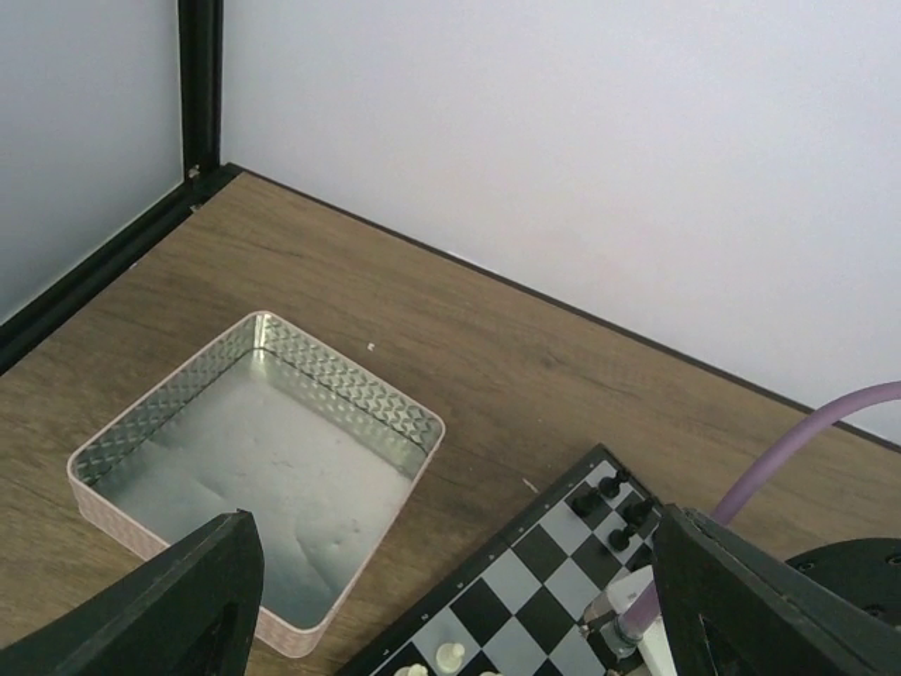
> how much to move the arm left or right and up or down so it lines up with the small cream pawn located at (x=448, y=654)
Roughly is fine. Reply in plain English.
Adjust 1 centimetre left and 23 centimetres down.
> Before approaching the board located at (x=511, y=604), how far must I move horizontally and vertically to be lined up? Roughly is fine. Reply in plain English.
Go 4 centimetres right and 24 centimetres down.
> What lateral offset do the fingertips have to make up to be aligned with the tray located at (x=271, y=426)? Roughly is fine. Reply in plain English.
Approximately 14 centimetres left.
> Forward gap along the gripper's pointing direction between gripper tips and the small cream pawn located at (x=448, y=654)? Roughly is fine. Reply in plain English.
About 14 centimetres along the axis.
